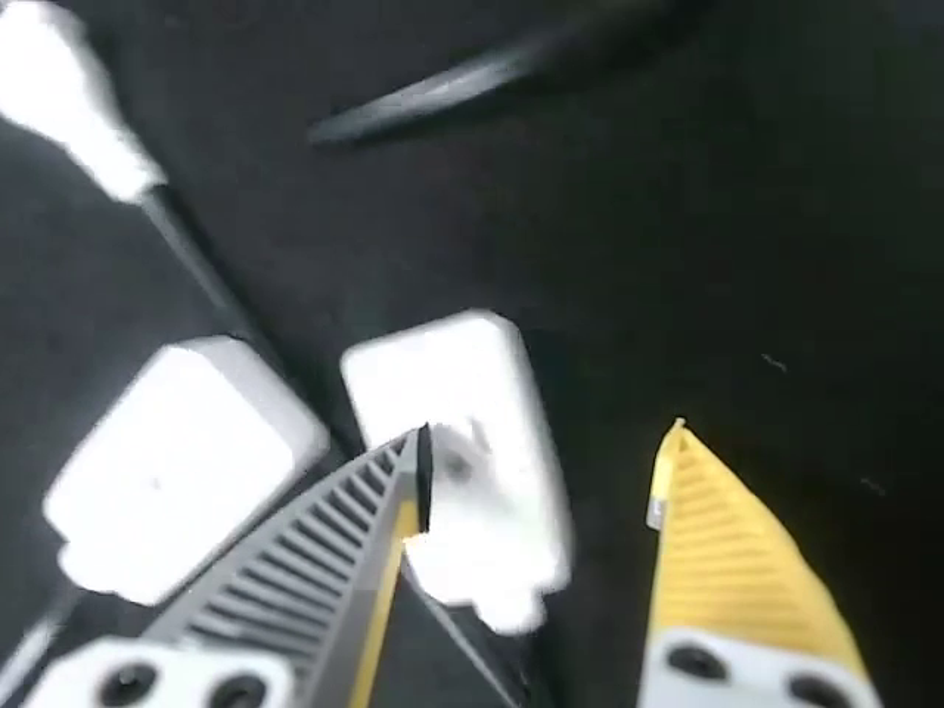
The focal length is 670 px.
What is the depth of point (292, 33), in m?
0.134
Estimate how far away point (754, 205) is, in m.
0.129
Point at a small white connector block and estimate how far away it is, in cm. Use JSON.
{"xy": [208, 434], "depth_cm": 12.0}
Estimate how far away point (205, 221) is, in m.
0.138
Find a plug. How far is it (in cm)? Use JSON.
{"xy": [56, 95], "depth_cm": 13.1}
